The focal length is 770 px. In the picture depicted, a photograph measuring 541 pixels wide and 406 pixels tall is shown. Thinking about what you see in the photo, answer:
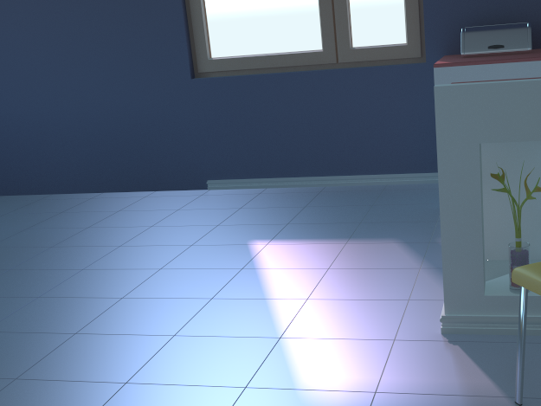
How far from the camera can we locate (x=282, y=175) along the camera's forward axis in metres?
4.86

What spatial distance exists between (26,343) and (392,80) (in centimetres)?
263

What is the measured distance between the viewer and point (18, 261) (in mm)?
3839

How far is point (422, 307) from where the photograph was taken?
8.84ft

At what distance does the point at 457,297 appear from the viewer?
2.43 metres

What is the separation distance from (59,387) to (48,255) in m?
1.58

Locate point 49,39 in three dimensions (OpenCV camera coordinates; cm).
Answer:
(-142, -106, 511)

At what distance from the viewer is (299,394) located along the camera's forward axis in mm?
2177

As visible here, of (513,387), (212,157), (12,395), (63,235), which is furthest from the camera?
(212,157)

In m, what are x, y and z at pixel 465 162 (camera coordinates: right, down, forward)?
(0.60, -0.12, 2.32)

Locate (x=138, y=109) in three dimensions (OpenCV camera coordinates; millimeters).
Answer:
(-850, -602, 5050)

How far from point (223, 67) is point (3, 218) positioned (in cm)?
163

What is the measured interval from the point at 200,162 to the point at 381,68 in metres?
1.32

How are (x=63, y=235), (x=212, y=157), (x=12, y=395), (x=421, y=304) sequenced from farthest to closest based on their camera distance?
(x=212, y=157)
(x=63, y=235)
(x=421, y=304)
(x=12, y=395)

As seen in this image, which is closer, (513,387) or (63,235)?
(513,387)

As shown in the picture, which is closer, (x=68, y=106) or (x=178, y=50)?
(x=178, y=50)

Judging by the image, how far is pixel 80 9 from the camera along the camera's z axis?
4994mm

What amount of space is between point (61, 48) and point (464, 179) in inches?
138

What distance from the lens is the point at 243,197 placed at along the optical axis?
15.4 feet

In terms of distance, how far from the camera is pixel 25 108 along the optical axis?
5300mm

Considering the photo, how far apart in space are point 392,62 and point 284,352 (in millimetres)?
2550

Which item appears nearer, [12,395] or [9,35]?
[12,395]

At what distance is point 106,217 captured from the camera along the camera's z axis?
180 inches
